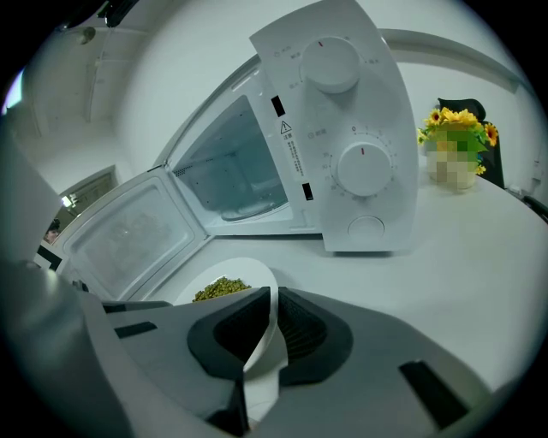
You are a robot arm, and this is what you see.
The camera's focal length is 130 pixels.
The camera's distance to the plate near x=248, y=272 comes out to 5.7 in.
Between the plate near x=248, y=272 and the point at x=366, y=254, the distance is 5.8 in.
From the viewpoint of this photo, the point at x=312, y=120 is 3.2 in away.
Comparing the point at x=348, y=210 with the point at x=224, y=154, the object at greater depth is the point at x=224, y=154.
